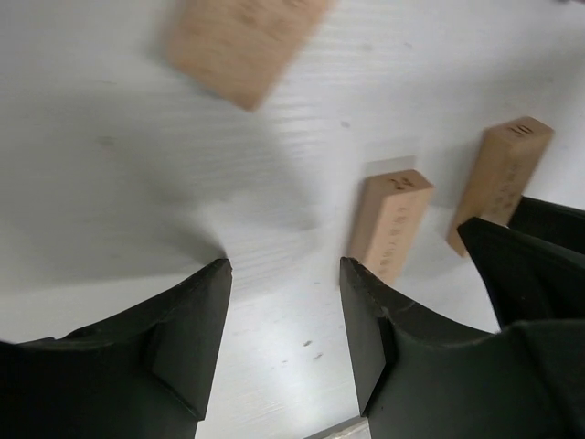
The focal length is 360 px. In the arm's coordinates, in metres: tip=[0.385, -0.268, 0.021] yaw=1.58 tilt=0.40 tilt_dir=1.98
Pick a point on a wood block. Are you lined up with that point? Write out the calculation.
Wood block: pixel (515, 145)
Where the gripper would land: (274, 249)
Offset right in the picture ≈ 0.102 m
Offset up in the picture ≈ 0.036 m
Picture right, in the arm's axes = (cos(yaw), sin(yaw)) = (cos(1.58), sin(1.58)) = (-0.009, 1.000)
Picture up, in the arm's axes = (-sin(yaw), cos(yaw)) = (-1.000, -0.009)
Move = offset right × picture right + offset up × picture up = 0.102 × (-0.009, 1.000) + 0.036 × (-1.000, -0.009) = (-0.037, 0.102) m
Target = tip + move = (0.385, -0.268) + (-0.037, 0.102) = (0.348, -0.166) m
Distance to move = √((-0.037)² + 0.102²) = 0.109 m
Lined up (within 0.02 m)? 0.109 ≥ 0.02, so no
